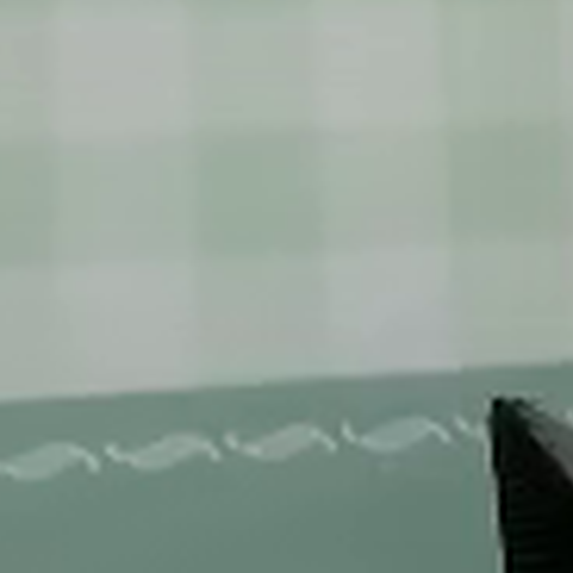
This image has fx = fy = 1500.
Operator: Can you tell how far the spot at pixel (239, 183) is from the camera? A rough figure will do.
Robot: approximately 17 in
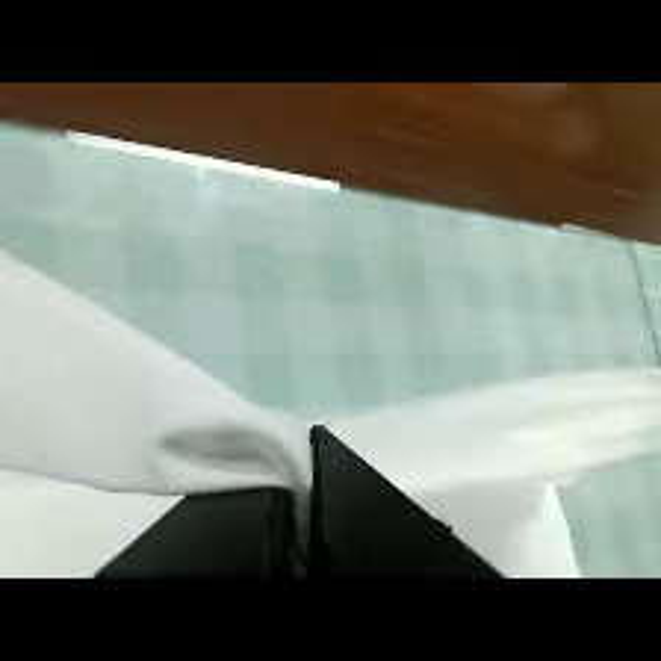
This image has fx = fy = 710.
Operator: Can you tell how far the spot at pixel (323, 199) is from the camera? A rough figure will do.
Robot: approximately 21 in
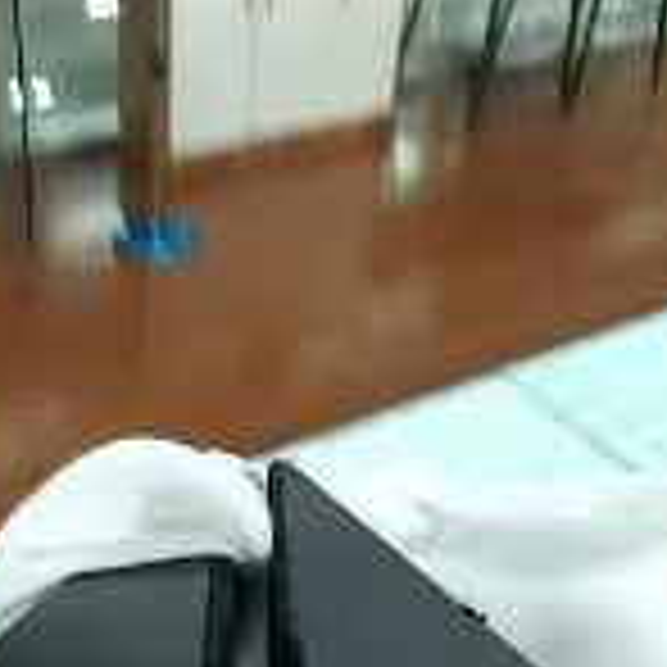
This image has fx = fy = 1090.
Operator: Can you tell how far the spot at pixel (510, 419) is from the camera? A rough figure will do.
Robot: approximately 46 in
